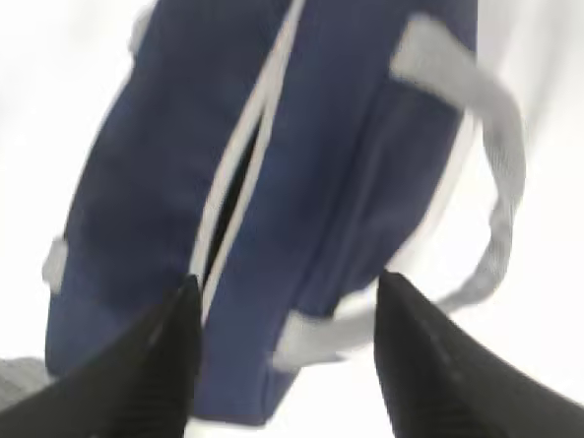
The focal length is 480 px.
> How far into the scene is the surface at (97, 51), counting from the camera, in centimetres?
44.6 centimetres
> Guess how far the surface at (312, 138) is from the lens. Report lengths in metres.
0.161 metres
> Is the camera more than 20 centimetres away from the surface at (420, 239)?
yes
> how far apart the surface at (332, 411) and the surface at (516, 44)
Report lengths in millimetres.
300 millimetres
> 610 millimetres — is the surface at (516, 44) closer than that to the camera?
yes
